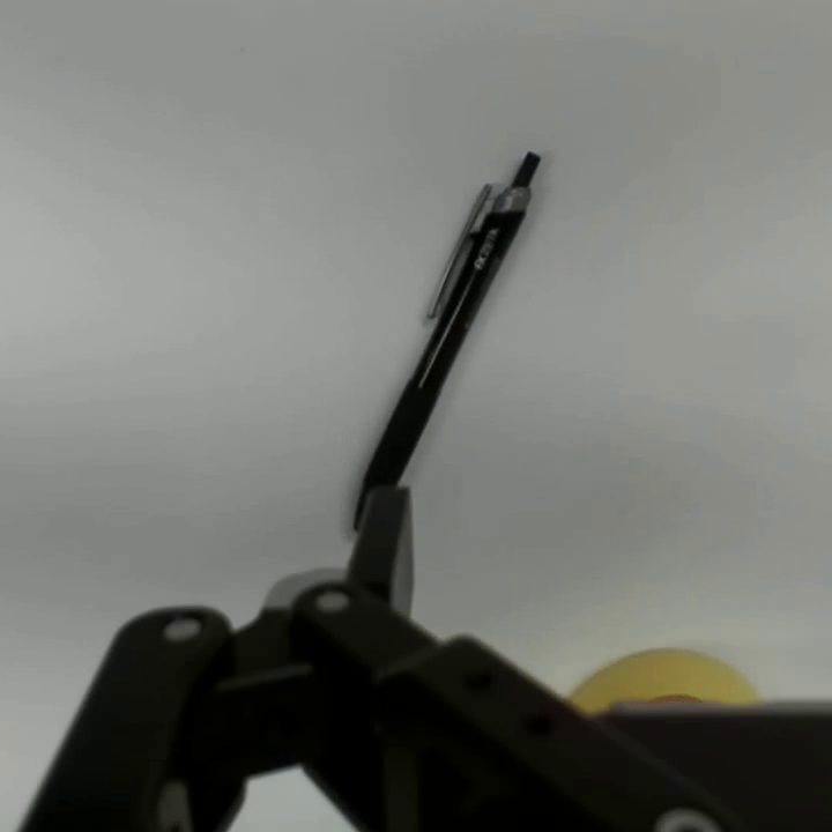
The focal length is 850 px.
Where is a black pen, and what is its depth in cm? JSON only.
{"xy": [498, 212], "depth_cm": 26.1}
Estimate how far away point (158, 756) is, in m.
0.09
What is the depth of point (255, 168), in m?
0.26
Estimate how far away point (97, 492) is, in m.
0.29
